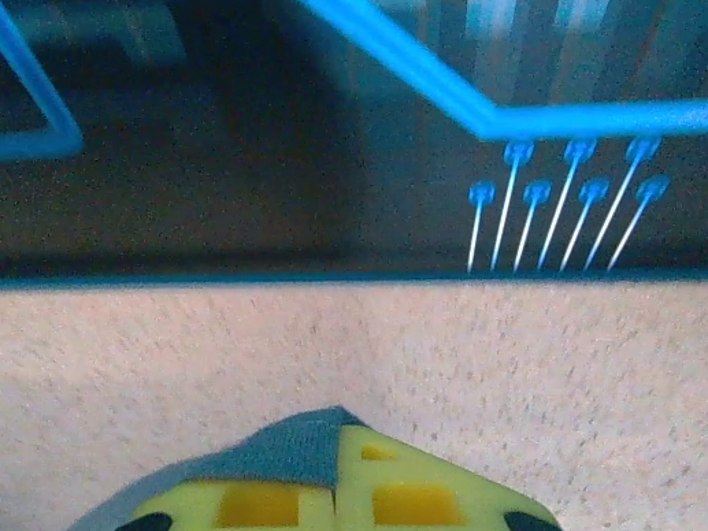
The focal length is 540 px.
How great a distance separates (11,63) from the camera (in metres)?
0.292

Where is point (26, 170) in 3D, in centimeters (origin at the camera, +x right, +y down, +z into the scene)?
(-23.2, -6.7, 36.5)

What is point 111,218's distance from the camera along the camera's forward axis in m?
0.408

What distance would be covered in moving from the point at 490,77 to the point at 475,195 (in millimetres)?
96

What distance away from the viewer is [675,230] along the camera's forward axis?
0.395 metres

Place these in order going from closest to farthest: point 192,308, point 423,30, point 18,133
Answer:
point 423,30, point 18,133, point 192,308

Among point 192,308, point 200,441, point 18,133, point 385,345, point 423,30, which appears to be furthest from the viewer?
point 192,308

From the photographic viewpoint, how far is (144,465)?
1.213 feet

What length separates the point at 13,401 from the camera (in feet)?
1.323

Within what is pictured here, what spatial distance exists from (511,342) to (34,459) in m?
0.358

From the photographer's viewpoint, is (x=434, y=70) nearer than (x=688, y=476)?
Yes

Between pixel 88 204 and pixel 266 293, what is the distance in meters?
0.153

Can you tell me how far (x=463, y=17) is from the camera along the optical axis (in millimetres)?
265

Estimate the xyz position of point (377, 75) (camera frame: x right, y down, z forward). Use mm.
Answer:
(13, -105, 295)

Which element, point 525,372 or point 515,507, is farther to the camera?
point 525,372

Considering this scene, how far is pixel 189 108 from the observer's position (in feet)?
1.040

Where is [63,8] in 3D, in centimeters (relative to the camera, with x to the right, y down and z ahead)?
(-14.9, -13.2, 26.4)

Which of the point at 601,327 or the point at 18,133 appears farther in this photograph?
the point at 601,327

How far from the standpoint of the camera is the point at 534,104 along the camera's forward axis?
308 millimetres

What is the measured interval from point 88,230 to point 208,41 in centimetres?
21.8

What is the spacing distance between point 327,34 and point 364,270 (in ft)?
0.715

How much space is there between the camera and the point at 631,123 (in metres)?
0.316

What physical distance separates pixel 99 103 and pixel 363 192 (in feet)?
0.583
